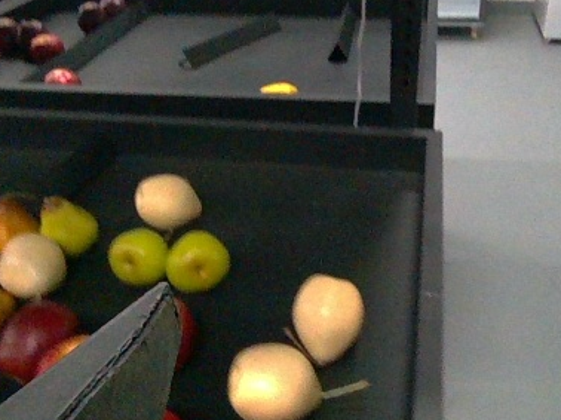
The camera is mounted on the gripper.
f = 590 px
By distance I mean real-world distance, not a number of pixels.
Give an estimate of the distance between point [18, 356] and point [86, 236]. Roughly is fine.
Approximately 23 cm.
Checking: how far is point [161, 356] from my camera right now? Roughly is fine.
10 cm.
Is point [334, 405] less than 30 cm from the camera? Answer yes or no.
No.
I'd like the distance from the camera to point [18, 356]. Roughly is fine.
About 64 cm from the camera.
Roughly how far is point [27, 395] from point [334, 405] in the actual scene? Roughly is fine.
Best guess: 57 cm.
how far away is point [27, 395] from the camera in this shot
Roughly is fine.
It's about 8 cm away.
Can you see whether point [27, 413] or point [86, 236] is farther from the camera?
Point [86, 236], by depth.
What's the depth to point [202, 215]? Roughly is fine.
89 cm, roughly.
